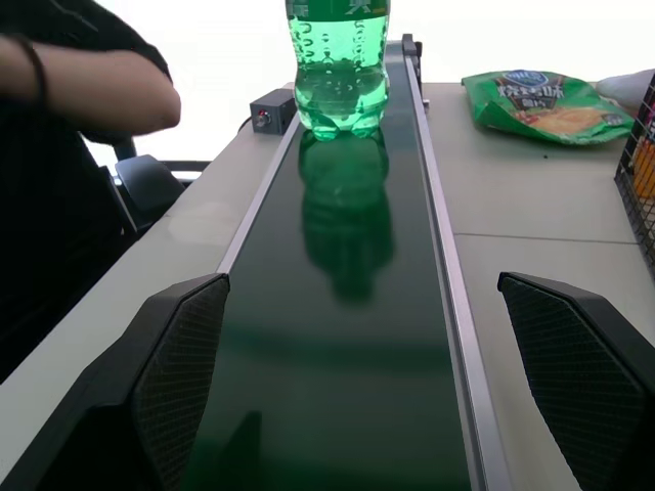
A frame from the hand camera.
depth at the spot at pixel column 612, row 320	7.0 cm
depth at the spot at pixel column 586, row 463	6.9 cm
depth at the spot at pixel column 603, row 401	6.5 cm
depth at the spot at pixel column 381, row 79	25.1 cm
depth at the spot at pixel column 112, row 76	42.3 cm
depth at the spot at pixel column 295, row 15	23.6 cm
